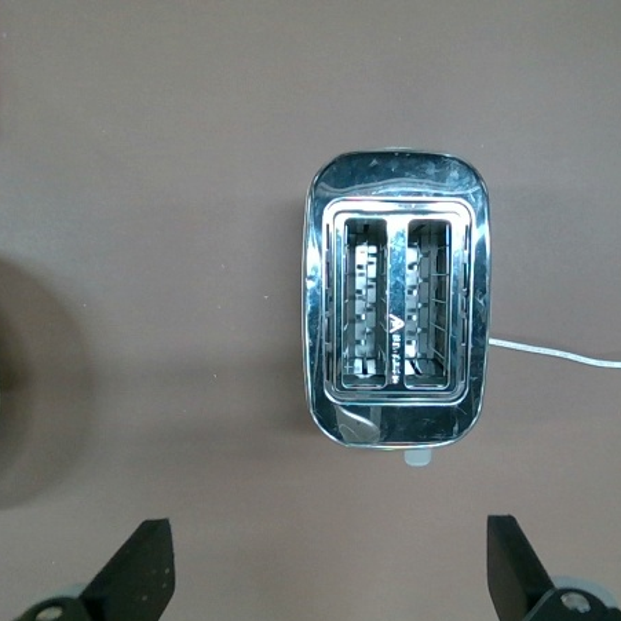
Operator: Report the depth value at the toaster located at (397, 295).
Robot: approx. 0.440 metres
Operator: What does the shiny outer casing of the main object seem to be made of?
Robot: It seems to be made of polished metal.
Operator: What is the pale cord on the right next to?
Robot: The pale cord is next to the right side of the toaster.
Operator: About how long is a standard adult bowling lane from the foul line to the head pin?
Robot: It is 60 feet, or about 18.3 metres, long.
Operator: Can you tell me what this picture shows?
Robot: A shiny two-slot toaster is seen from above on a plain grey-brown surface, with dark gripper fingers at the bottom edge.
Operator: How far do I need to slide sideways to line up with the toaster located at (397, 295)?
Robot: right: 0.040 metres
